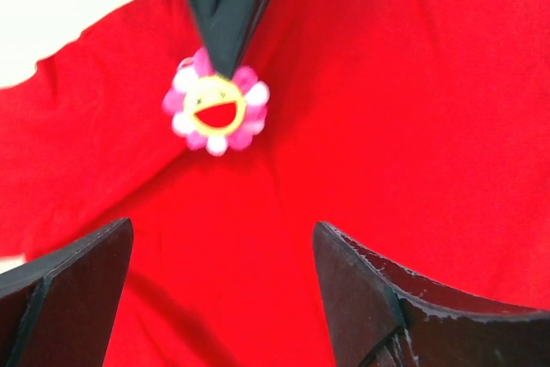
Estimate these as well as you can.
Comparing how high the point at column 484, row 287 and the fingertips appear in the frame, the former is lower.
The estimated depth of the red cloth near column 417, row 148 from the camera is 26.4 centimetres.
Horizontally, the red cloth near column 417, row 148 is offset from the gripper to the right.
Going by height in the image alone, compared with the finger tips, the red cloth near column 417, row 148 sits higher.
